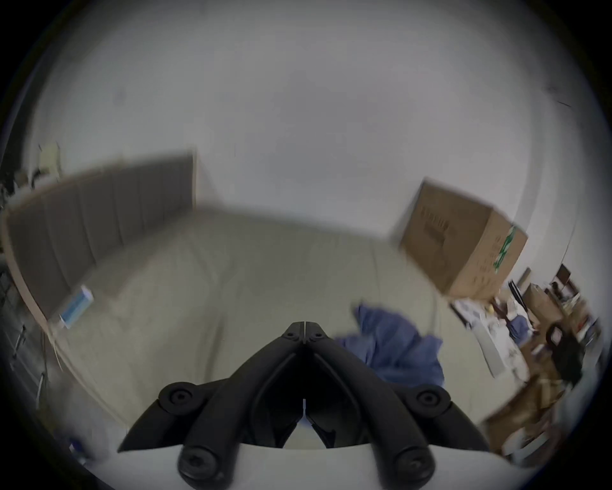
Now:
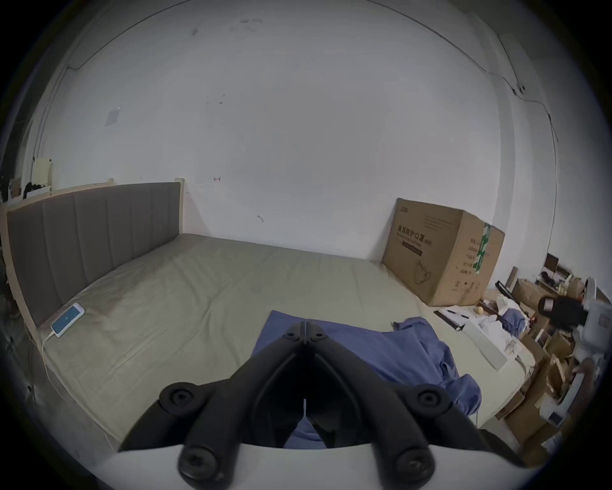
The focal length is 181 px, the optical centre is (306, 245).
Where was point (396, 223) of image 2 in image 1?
[419, 204]
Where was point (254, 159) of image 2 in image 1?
[272, 127]
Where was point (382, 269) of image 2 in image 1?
[400, 251]
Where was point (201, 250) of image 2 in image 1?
[215, 223]
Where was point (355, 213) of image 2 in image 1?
[378, 189]
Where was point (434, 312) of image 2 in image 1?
[448, 305]
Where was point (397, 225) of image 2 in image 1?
[420, 206]
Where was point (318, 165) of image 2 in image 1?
[342, 136]
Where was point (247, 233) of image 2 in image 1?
[263, 203]
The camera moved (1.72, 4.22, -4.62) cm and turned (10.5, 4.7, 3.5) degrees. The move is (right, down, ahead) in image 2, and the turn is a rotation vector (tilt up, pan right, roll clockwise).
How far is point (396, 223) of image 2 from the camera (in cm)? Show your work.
In image 1: (419, 204)
Lens distortion: too large to triangulate
Depth ≈ 119.2 cm
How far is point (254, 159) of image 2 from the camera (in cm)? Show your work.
In image 1: (272, 127)
Lens distortion: too large to triangulate
Depth ≈ 104.3 cm
